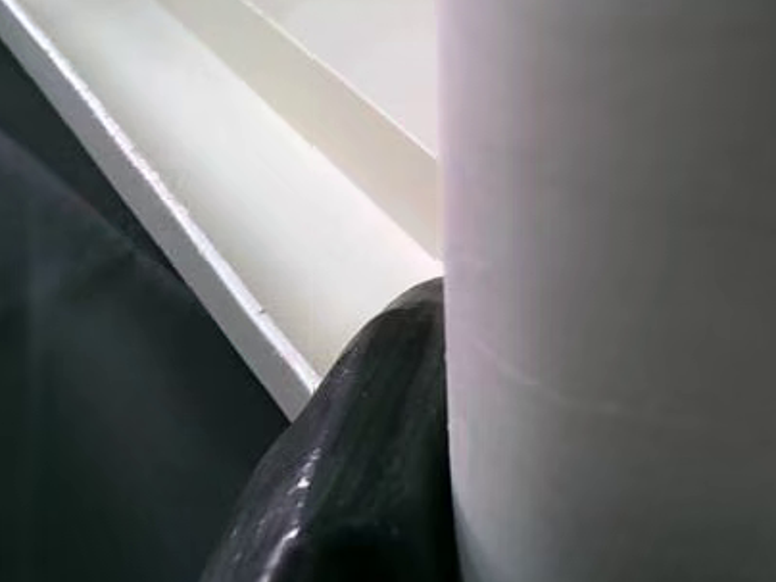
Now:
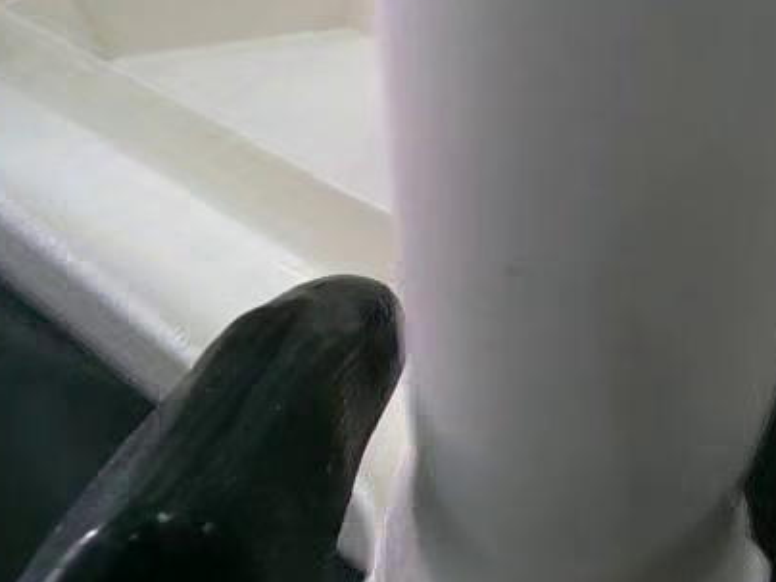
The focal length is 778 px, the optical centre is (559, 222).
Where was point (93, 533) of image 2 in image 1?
on the gripper
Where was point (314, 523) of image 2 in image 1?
on the gripper
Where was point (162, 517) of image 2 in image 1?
on the gripper
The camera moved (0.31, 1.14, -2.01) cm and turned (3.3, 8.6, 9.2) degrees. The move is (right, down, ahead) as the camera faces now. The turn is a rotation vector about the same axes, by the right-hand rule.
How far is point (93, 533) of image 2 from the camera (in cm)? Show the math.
In image 1: it moves with the camera, so can't triangulate
Depth ~ 5.4 cm
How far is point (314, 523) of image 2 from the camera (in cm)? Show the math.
In image 1: it moves with the camera, so can't triangulate
Depth ~ 6.7 cm
